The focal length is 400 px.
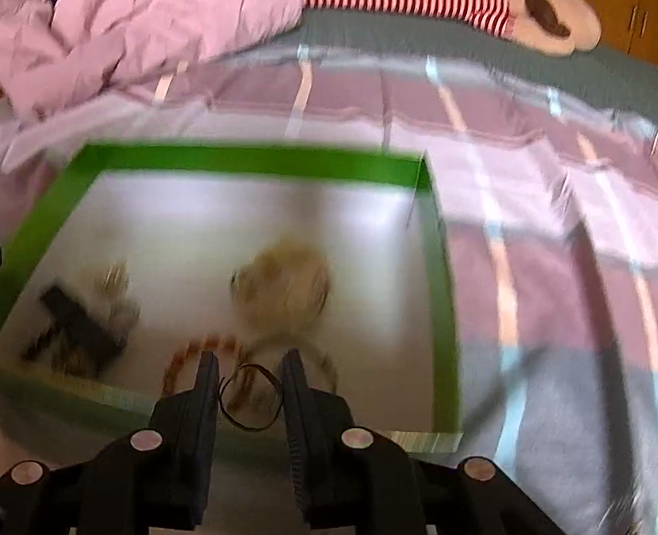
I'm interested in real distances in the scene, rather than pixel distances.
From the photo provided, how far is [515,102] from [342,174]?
1.245 ft

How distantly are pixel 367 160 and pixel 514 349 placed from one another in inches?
6.73

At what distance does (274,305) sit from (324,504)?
174mm

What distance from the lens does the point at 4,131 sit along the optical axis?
380mm

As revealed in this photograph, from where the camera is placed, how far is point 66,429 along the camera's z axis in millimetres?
199

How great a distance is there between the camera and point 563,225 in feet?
1.112

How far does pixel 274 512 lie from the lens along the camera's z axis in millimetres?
187

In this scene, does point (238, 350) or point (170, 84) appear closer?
point (238, 350)

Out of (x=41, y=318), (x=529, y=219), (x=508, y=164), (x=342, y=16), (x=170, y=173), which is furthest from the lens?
(x=342, y=16)

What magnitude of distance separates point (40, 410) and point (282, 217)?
0.237 metres

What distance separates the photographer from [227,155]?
0.950ft

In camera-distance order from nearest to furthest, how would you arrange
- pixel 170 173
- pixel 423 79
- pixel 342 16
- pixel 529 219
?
pixel 170 173
pixel 529 219
pixel 423 79
pixel 342 16

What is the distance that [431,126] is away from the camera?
0.452 m

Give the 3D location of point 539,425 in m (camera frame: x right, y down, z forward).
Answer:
(0.141, 0.099, 0.222)

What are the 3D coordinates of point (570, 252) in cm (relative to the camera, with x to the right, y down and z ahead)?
(22.2, -1.3, 31.9)

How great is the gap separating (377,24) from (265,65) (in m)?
0.354

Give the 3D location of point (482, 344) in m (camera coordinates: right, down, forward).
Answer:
(0.108, 0.052, 0.263)

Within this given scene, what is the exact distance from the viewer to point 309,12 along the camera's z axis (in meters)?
0.801

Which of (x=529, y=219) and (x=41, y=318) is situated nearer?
(x=41, y=318)

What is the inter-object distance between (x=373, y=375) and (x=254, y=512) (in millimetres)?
109

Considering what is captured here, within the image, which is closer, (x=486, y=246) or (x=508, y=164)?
(x=486, y=246)

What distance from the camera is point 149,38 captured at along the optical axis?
48.8cm

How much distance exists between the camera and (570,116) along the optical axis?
49.9cm
